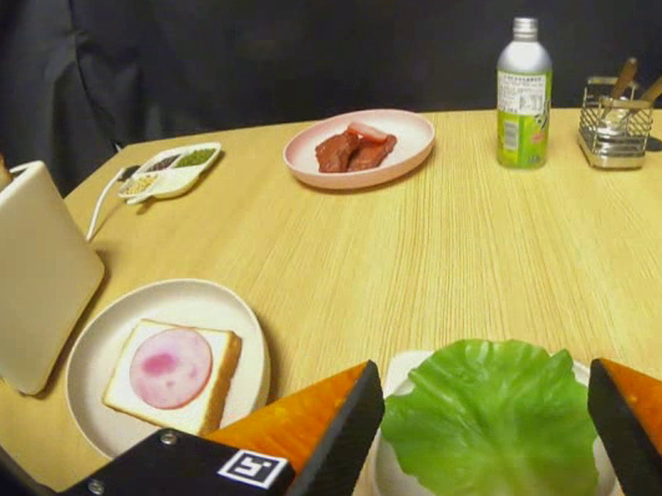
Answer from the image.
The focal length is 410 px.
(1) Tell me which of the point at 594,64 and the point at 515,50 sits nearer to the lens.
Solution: point at 515,50
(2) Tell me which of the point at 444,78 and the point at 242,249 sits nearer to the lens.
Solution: point at 242,249
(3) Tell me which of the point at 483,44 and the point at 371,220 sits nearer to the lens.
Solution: point at 371,220
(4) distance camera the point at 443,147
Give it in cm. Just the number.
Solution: 53.0
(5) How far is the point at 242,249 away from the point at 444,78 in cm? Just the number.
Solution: 49.9
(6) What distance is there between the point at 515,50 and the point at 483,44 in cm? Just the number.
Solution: 28.9
